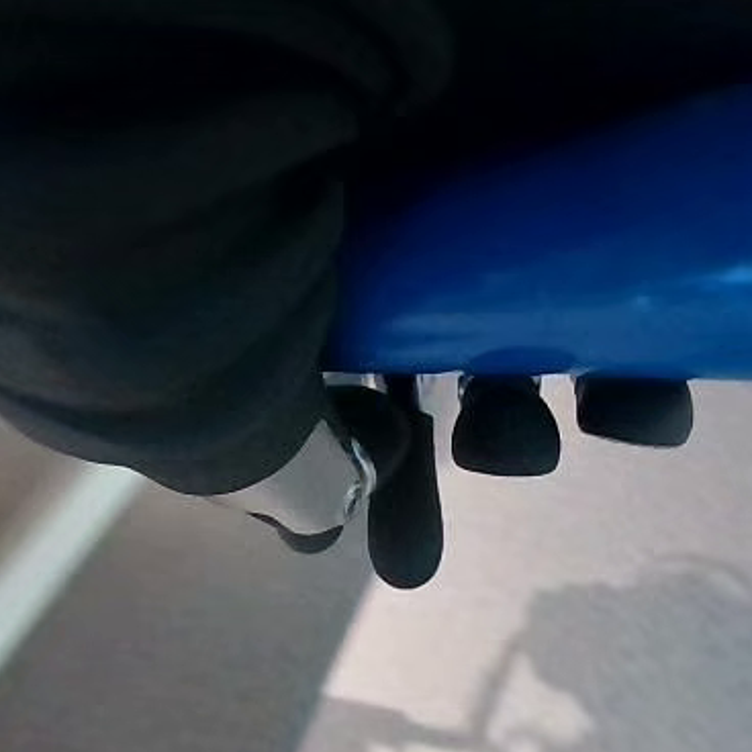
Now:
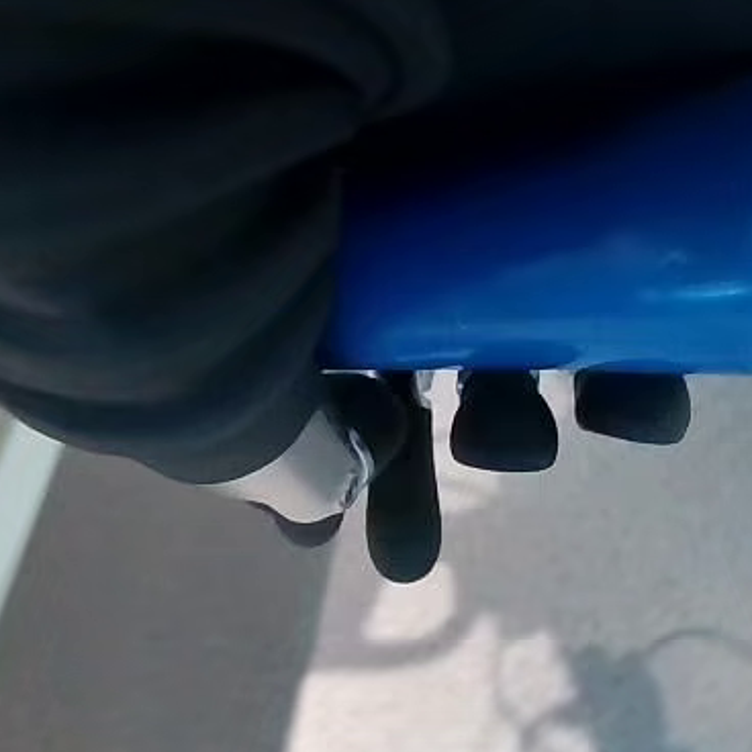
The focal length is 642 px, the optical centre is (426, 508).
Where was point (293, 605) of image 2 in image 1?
out of view
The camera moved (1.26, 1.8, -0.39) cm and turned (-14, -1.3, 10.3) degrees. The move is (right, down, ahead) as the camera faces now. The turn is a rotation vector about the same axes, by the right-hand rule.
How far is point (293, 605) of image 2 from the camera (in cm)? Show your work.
Match in image 1: out of view, so can't triangulate
Depth ≈ 47.9 cm
